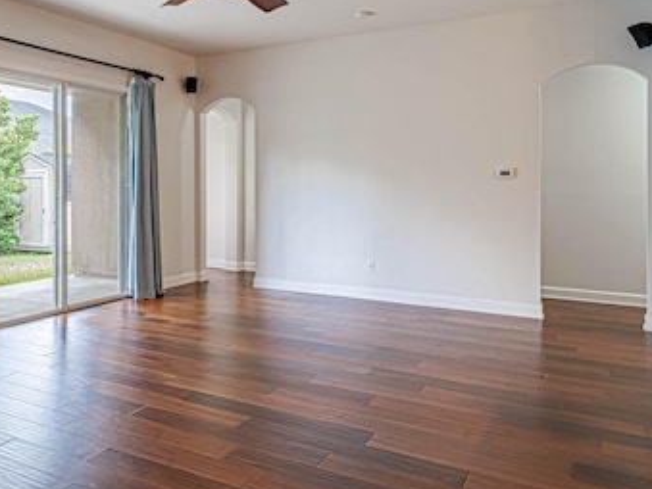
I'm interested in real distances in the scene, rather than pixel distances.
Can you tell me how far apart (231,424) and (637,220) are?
16.2 feet

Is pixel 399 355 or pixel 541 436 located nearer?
pixel 541 436

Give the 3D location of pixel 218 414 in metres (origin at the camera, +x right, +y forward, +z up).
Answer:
(-0.61, 3.07, -0.93)

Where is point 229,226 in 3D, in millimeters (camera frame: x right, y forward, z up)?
(-1502, 8208, 307)

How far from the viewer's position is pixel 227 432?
2873 mm

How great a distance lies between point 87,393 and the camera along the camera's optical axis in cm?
329

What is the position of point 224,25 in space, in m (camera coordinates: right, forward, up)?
(-1.06, 5.27, 2.26)

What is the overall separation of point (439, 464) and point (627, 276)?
434cm

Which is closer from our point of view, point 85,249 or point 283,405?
point 283,405

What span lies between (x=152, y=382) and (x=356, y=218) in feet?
10.3

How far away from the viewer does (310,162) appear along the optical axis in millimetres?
6215

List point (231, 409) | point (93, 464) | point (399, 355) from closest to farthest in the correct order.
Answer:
point (93, 464)
point (231, 409)
point (399, 355)

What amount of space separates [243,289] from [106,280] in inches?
62.2

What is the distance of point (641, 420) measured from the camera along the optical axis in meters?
3.15

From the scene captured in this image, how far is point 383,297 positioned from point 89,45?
160 inches

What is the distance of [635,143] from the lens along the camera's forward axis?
5845 mm

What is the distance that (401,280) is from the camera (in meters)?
5.86

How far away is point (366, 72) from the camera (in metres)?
5.79

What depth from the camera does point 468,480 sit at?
250 cm

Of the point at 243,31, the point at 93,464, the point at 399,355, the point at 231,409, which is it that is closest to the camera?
the point at 93,464

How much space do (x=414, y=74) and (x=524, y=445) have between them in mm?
3889

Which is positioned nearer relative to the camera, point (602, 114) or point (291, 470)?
point (291, 470)

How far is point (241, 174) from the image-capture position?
7.95 m
